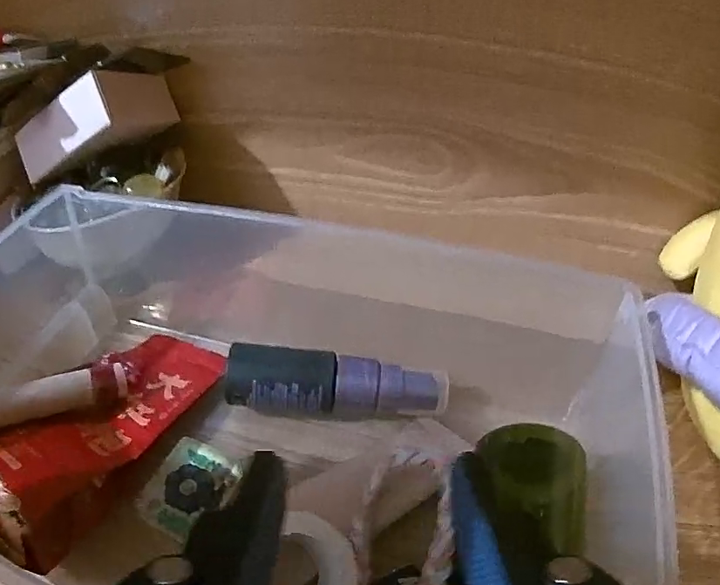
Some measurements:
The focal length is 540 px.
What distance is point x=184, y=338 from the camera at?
10.2 in
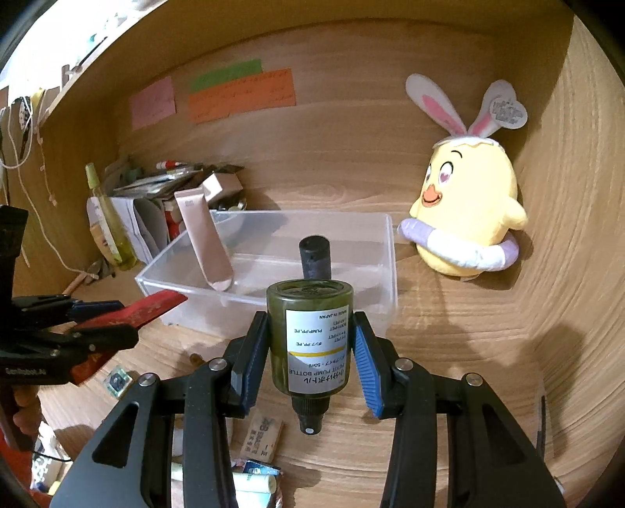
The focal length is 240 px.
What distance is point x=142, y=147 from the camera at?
16.0 in
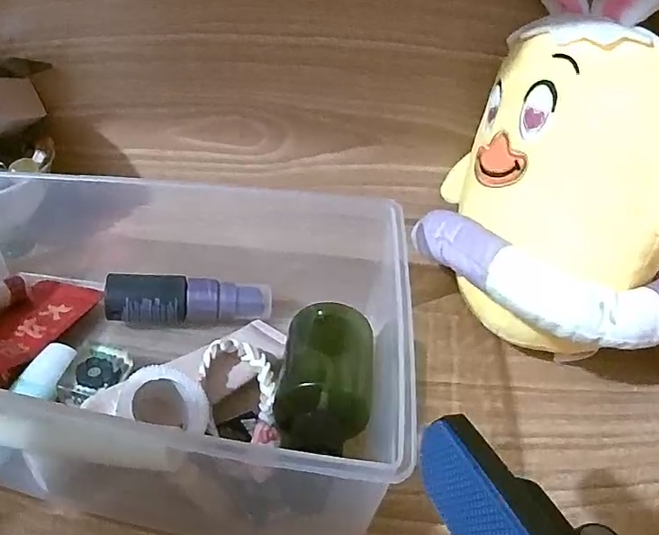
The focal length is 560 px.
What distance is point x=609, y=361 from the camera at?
12.1 in
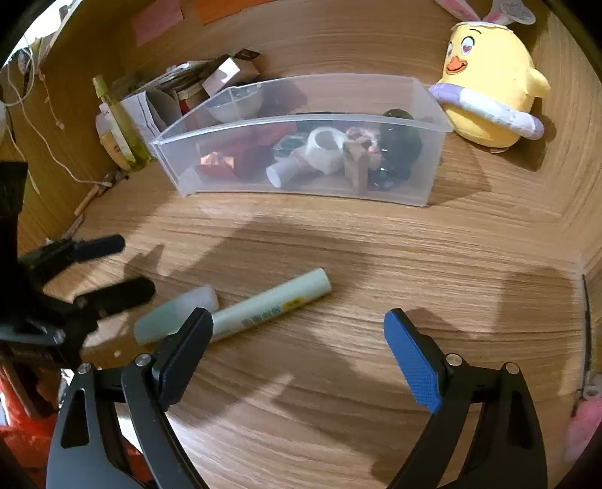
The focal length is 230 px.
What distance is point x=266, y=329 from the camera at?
5.2 in
